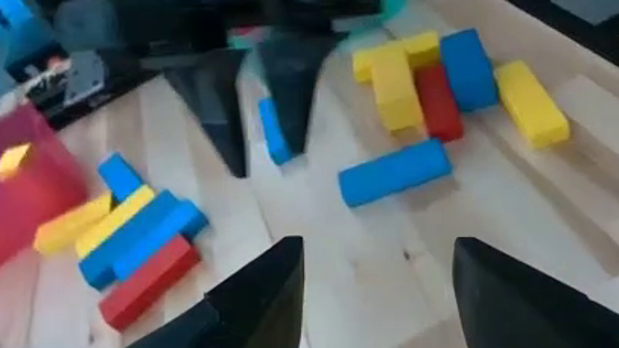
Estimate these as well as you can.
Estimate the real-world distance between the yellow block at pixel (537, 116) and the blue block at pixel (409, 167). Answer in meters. 0.089 m.
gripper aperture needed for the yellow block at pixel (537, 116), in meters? 0.029 m.
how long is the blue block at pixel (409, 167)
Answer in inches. 2.9 in.
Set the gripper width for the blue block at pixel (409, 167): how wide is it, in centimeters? 2.6 cm.
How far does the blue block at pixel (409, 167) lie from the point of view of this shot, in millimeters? 331 mm.
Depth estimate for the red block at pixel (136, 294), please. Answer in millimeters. 343 mm.
